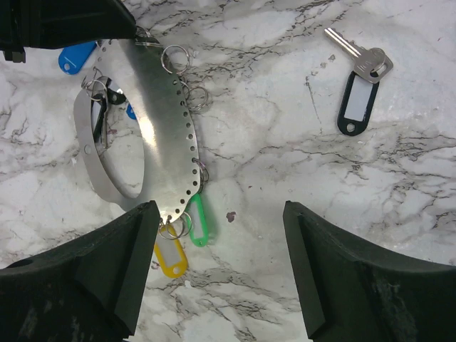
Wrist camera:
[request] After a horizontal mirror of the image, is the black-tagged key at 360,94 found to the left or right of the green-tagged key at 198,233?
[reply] left
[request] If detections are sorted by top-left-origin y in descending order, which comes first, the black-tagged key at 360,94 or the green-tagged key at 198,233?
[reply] the green-tagged key
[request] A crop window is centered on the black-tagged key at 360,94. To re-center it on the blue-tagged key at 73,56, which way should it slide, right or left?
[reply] left
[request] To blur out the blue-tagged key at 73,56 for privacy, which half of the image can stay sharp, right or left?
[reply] right
